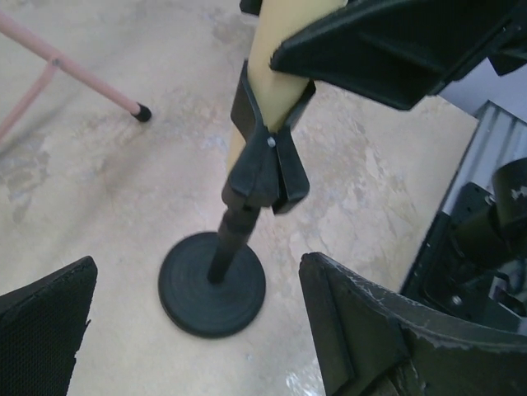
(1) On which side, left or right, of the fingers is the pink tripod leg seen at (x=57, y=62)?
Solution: For the pink tripod leg seen at (x=57, y=62), it's left.
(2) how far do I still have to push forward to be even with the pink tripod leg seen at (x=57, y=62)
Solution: 216 mm in the pointing direction.
